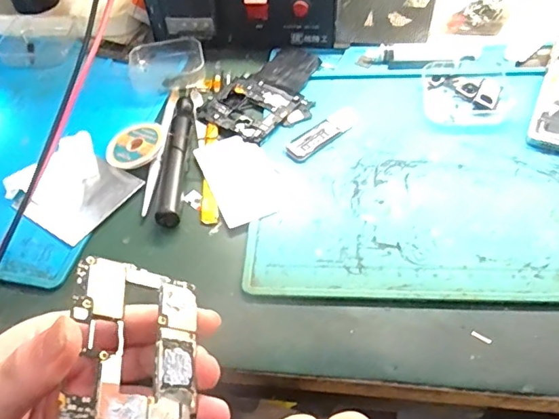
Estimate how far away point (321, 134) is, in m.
0.383
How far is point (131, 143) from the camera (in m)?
0.374
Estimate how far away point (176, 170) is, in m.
0.368
